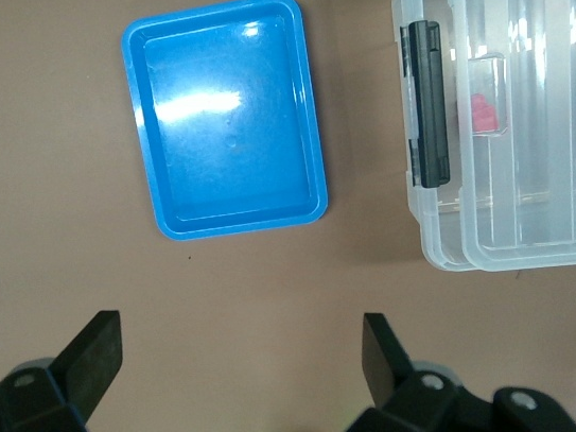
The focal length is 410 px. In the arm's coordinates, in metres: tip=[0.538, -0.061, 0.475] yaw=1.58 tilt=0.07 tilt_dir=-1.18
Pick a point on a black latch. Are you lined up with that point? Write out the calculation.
Black latch: at (420, 38)
Where the gripper would land: (282, 186)
Offset right in the picture ≈ 0.155 m
Offset up in the picture ≈ 0.177 m
Picture right, in the arm's axes = (cos(yaw), sin(yaw)) = (cos(1.58), sin(1.58)) = (-0.009, 1.000)
Picture up, in the arm's axes = (-sin(yaw), cos(yaw)) = (-1.000, -0.009)
Move = offset right × picture right + offset up × picture up = 0.155 × (-0.009, 1.000) + 0.177 × (-1.000, -0.009) = (-0.178, 0.153) m
New position = tip + move = (0.538, -0.061) + (-0.178, 0.153) = (0.360, 0.092) m
Length of the move = √((-0.178)² + 0.153²) = 0.235 m
Lined up (within 0.02 m)? 0.235 ≥ 0.02, so no
